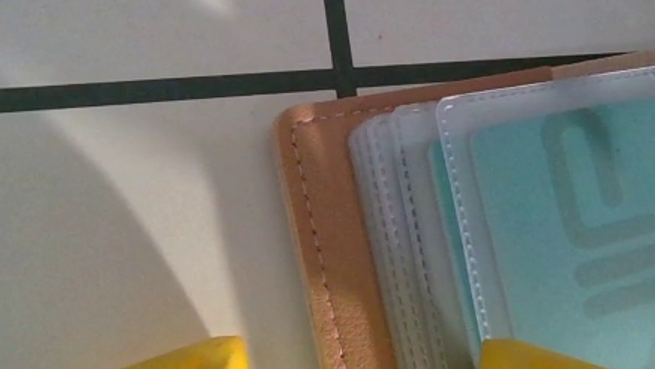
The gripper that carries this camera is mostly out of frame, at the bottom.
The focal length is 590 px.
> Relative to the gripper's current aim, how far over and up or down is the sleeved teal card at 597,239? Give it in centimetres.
4.2 to the right, 1.2 up
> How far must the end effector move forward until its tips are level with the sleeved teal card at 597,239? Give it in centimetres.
1.8
